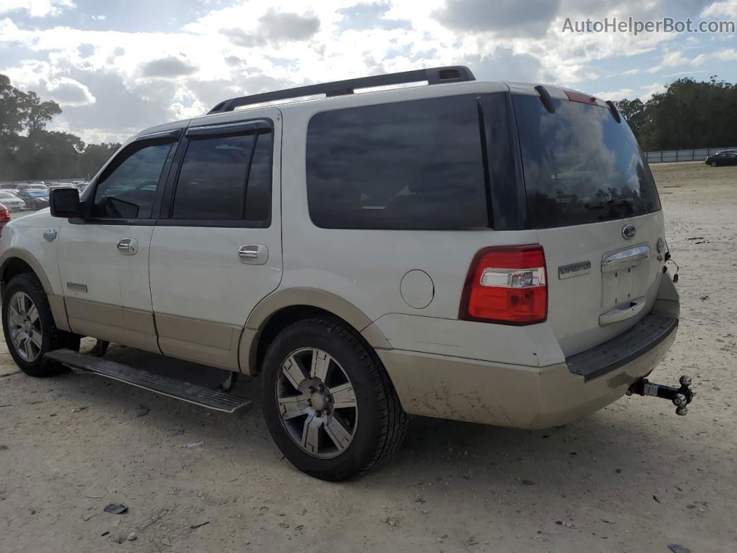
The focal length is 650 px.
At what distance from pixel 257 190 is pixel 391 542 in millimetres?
1994

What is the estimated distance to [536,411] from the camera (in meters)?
2.83

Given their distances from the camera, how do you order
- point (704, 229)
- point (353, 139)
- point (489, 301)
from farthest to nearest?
point (704, 229)
point (353, 139)
point (489, 301)

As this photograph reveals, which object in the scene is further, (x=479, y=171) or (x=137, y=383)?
(x=137, y=383)

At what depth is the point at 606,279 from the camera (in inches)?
127

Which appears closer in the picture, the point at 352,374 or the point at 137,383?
the point at 352,374

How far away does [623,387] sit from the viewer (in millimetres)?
3238

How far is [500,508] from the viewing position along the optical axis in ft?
10.4

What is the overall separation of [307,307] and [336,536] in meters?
1.19

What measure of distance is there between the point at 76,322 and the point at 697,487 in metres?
4.27

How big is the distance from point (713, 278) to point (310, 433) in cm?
659

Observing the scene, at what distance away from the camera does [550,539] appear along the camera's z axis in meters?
2.90

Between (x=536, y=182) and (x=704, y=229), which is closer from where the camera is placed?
(x=536, y=182)

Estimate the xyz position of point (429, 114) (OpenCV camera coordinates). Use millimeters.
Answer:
(285, -756, 3048)

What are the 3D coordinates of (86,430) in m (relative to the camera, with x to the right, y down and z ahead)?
(-1.89, 1.03, 4.24)

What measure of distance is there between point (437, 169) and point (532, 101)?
21.0 inches

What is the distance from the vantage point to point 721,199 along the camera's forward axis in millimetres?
20818

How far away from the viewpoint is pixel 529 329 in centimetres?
280

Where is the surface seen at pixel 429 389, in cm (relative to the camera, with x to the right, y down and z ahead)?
(29, 53, 303)

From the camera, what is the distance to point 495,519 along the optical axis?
3078 millimetres

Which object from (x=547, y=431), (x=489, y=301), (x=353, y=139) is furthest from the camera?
(x=547, y=431)

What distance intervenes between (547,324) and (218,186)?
212 cm

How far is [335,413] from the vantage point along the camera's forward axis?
3381 millimetres
